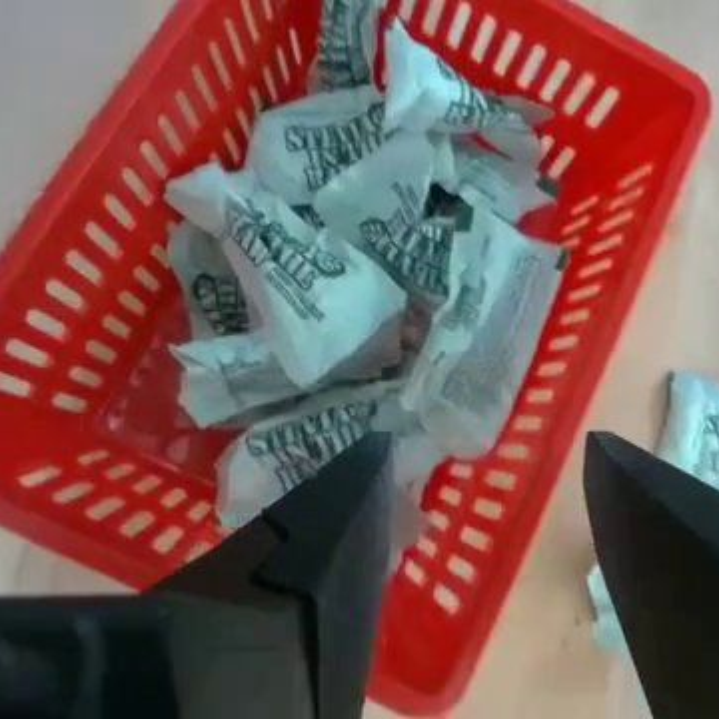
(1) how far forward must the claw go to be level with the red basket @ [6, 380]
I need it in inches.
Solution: 0.9 inches.
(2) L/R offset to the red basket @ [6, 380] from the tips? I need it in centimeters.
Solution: Left 9.7 centimeters.
